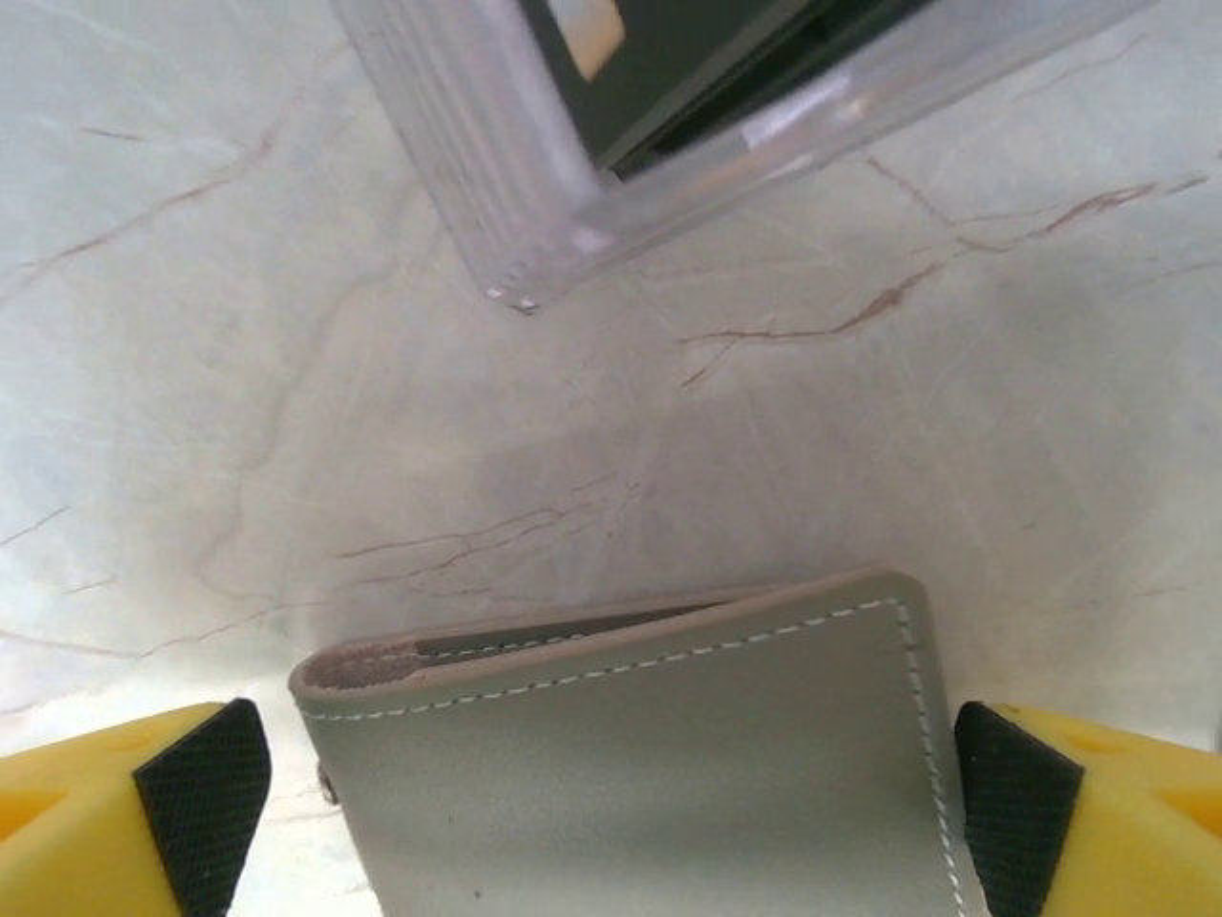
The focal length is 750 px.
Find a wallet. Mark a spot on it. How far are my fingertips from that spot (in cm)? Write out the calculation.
Where the fingertips would meet: at (606, 744), depth ≈ 9.3 cm
Wallet: at (722, 753), depth ≈ 8.1 cm
Ahead = object depth - fingertip depth = 8.1 - 9.3 = -1.2 cm
Right of the fingertips ≈ 1.2 cm
Down from the fingertips ≈ -0.4 cm
Total distance = √(ahead² + right² + down²) = √((-1.2)² + 1.2² + (-0.4)²) = 1.7 cm
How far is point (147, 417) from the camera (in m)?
0.10
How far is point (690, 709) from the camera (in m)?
0.08
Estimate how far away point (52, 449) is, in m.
0.10
